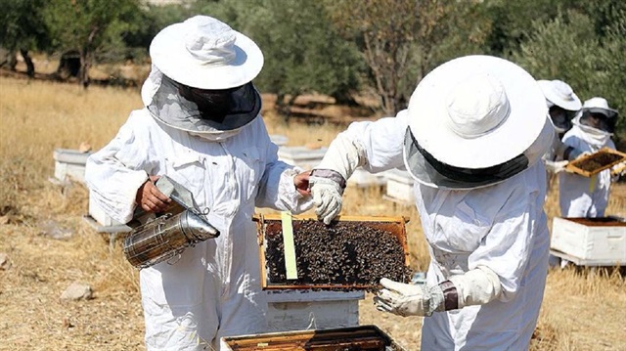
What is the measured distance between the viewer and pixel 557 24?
52.6 feet

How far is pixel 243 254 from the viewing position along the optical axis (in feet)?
13.1

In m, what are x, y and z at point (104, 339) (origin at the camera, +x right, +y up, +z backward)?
(-1.71, -1.35, -6.01)

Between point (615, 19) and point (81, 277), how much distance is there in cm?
1178

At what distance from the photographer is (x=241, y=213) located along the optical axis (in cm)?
394

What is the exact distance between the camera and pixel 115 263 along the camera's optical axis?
7.41m

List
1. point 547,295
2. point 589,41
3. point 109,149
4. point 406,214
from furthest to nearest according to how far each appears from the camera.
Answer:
point 589,41
point 406,214
point 547,295
point 109,149

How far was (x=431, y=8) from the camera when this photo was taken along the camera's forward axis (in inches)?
704

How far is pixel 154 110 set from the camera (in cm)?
375

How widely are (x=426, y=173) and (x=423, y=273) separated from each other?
164 inches

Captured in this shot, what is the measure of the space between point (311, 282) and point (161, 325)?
3.01 feet

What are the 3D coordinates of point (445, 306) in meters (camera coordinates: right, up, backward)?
(0.55, -0.54, -3.04)

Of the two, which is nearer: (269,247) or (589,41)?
(269,247)

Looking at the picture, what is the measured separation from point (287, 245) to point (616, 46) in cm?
1164

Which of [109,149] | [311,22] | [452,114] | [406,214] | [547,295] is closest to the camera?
[452,114]

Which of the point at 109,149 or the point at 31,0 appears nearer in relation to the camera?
the point at 109,149

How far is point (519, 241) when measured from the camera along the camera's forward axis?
3.14 metres

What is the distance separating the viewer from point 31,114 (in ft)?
48.8

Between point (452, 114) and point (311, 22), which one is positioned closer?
point (452, 114)

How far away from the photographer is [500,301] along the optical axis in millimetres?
3479

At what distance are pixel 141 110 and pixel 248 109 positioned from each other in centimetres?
59

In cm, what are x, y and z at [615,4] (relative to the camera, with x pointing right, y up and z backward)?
(624, 353, -1513)

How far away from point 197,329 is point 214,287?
238mm
